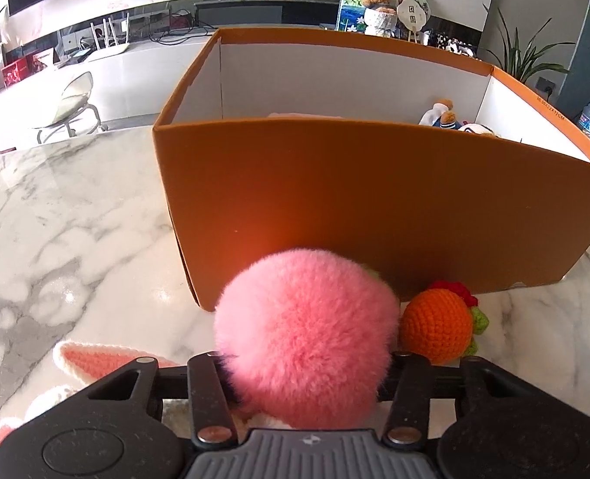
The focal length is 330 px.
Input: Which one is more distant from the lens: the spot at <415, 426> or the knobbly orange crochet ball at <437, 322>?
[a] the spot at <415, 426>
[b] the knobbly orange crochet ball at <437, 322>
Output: [b] the knobbly orange crochet ball at <437, 322>
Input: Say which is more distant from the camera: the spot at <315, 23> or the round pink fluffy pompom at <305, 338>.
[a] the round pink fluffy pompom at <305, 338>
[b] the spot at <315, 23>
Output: [b] the spot at <315, 23>
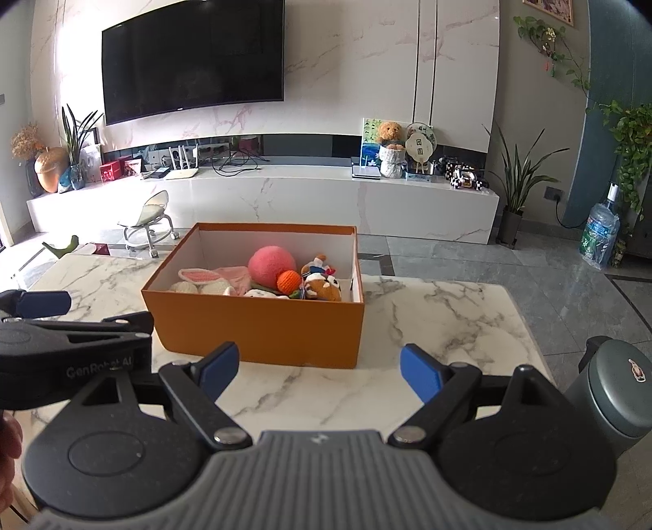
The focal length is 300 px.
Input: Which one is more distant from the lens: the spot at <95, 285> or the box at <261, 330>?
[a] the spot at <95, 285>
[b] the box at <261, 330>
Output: [a] the spot at <95, 285>
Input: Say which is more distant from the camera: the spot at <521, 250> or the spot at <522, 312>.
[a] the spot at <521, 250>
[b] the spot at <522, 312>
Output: [a] the spot at <521, 250>
